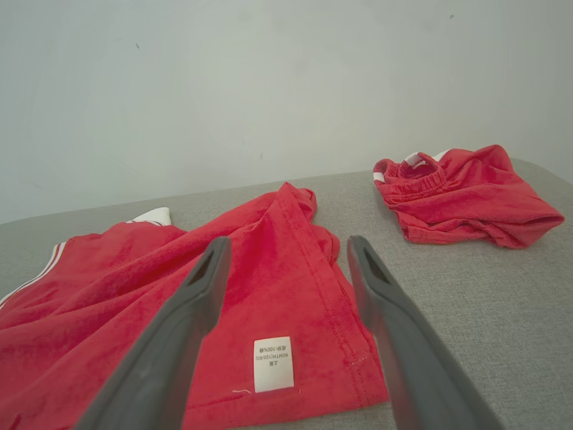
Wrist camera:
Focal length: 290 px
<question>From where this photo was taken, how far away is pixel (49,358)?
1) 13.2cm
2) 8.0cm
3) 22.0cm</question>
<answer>3)</answer>
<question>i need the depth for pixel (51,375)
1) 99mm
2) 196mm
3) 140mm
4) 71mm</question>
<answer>2)</answer>
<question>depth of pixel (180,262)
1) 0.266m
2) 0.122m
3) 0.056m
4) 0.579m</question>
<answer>1)</answer>
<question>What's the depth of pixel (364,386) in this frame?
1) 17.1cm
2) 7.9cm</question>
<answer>1)</answer>
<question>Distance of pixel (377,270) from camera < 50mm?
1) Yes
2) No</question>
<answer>2)</answer>
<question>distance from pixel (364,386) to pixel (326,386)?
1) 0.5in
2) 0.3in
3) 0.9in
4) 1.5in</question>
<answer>3)</answer>
